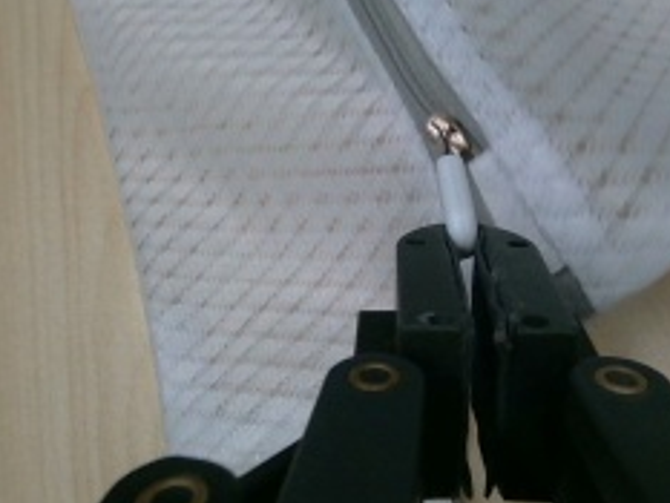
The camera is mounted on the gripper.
- Check which of point column 268, row 303 and point column 435, row 369 is farther from the camera.
- I think point column 268, row 303.
- how far away is point column 622, row 320 from the camera in this shot
- Roughly 111 mm from the viewpoint.
- In this image, which is closer: point column 415, row 395 or point column 360, row 271?
- Point column 415, row 395 is closer to the camera.
- Is distance camera to the metal slider at column 447, row 136 smaller than 90 mm?
- no
- Could you estimate how far point column 194, row 245 is from the camera?
- The camera is 145 mm from point column 194, row 245.
- What's the distance from my viewpoint to point column 657, row 288?
- About 110 mm from the camera.
